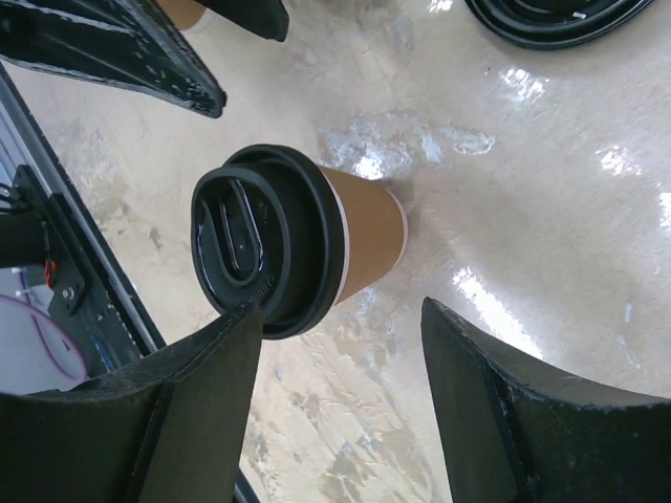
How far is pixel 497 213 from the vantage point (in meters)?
0.22

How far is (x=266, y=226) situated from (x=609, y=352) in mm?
176

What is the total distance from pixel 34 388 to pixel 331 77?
0.62m

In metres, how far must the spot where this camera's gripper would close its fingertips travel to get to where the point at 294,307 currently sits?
0.03

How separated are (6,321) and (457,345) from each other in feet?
2.40

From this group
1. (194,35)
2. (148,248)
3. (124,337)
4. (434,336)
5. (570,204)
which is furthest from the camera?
(124,337)

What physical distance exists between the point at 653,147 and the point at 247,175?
0.18 metres

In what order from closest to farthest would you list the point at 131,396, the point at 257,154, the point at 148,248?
the point at 131,396 < the point at 257,154 < the point at 148,248

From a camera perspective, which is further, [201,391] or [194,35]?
[194,35]

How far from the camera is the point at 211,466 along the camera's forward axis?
0.09 m

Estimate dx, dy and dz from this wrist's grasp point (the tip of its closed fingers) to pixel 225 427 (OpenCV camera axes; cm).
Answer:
(-2.9, 2.5, -4.5)

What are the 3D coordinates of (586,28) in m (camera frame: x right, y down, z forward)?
(0.101, -0.095, 0.169)

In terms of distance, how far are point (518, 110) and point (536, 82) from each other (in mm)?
15

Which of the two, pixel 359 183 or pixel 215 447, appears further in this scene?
pixel 359 183

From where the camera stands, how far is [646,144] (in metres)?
0.18

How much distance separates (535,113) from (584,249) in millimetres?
73

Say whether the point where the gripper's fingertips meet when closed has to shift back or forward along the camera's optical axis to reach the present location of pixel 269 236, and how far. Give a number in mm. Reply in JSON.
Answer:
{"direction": "forward", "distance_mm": 19}

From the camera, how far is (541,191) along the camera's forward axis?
0.21 metres

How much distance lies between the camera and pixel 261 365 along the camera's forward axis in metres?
0.34

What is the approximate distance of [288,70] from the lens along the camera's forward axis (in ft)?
0.94

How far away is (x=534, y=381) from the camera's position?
0.07m

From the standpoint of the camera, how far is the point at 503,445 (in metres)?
0.07

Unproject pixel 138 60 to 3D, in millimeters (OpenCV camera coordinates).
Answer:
(-72, -69, 143)

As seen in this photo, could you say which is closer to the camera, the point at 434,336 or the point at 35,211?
the point at 434,336

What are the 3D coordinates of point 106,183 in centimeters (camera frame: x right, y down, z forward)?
(-25.1, -7.8, 43.2)

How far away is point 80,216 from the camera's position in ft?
1.56

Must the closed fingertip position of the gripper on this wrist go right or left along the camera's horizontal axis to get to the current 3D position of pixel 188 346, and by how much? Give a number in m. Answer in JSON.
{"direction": "left", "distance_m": 0.035}
